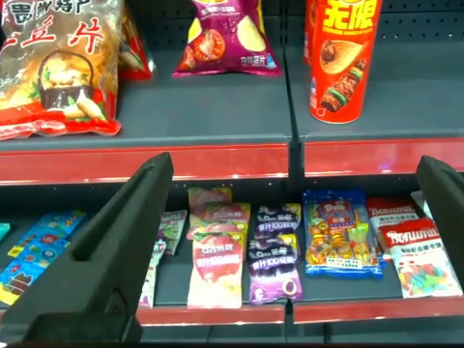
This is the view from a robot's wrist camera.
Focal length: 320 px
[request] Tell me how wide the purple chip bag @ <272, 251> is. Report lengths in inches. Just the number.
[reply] 3.8
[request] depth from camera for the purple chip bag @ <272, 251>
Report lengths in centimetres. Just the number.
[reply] 71.1
